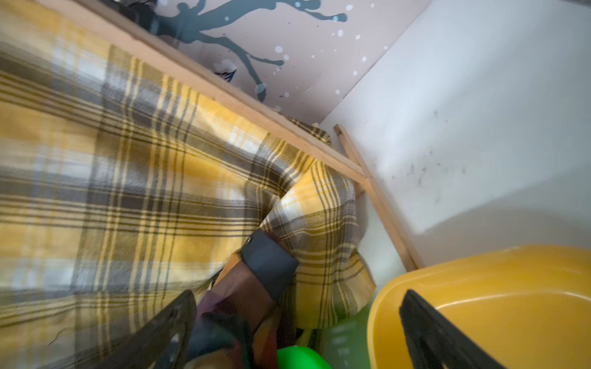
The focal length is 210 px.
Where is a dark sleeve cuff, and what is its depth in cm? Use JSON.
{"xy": [269, 258], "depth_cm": 26.9}
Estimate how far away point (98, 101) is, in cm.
25.1
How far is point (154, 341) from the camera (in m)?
0.072
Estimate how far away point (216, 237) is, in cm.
32.6
